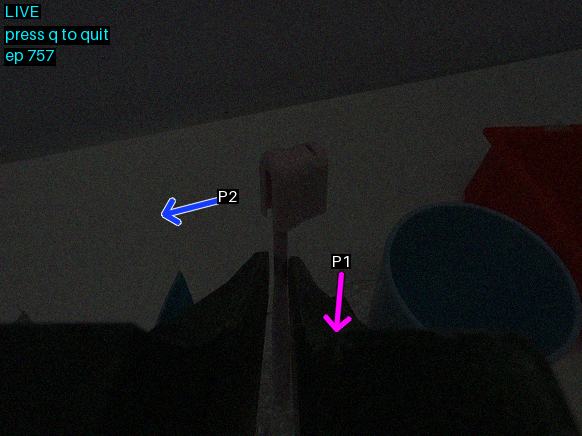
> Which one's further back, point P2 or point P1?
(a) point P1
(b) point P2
(b)
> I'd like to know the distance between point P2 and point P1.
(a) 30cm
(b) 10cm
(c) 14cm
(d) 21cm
(a)
